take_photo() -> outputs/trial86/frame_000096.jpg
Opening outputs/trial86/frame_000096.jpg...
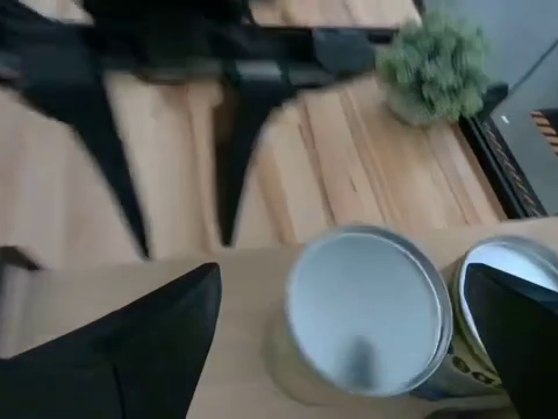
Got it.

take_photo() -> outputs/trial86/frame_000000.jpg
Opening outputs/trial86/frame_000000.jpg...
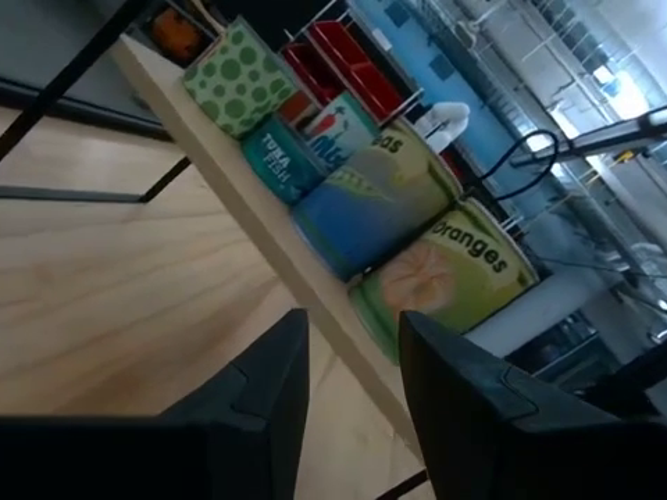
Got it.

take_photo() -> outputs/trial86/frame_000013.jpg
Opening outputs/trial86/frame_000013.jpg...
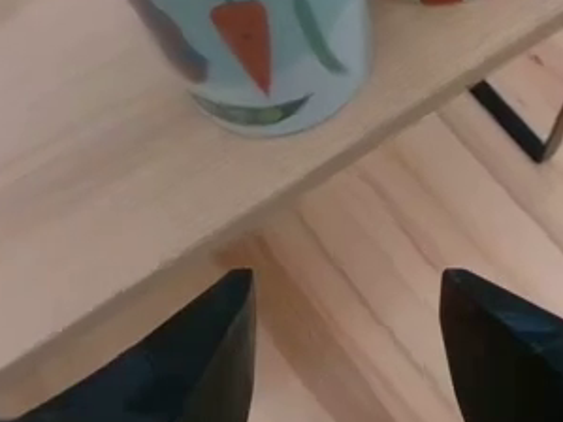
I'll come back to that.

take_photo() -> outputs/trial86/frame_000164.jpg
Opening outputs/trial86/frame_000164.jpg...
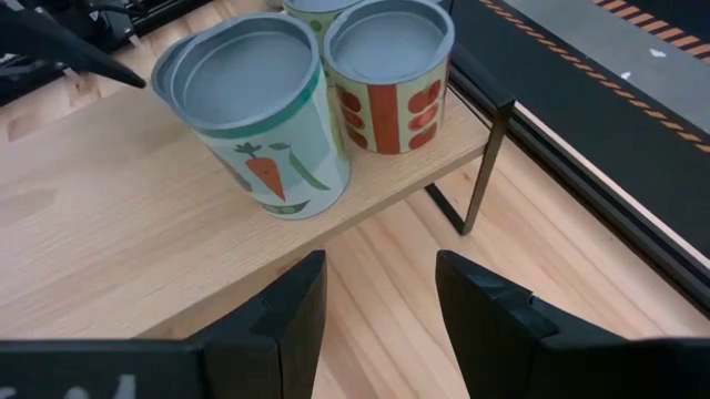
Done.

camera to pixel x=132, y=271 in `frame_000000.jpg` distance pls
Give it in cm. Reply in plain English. It's 37.7 centimetres away.
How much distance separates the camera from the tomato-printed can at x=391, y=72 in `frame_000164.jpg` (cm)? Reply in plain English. It's about 17.9 centimetres away.
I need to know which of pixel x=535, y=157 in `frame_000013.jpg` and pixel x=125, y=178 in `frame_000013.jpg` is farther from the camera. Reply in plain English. It would be pixel x=535, y=157 in `frame_000013.jpg`.
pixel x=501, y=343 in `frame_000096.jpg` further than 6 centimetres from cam Yes.
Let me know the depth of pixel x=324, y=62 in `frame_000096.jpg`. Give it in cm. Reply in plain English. Close to 17.6 centimetres.
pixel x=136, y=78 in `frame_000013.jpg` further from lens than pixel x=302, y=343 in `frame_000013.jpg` No.
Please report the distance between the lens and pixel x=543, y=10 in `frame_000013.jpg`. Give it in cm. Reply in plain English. Approximately 18.6 centimetres.
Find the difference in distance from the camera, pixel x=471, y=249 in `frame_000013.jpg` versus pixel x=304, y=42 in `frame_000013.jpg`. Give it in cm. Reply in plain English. 16.3 centimetres behind.
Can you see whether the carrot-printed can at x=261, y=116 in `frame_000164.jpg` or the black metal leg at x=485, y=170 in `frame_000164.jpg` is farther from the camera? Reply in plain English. The black metal leg is the more distant one.
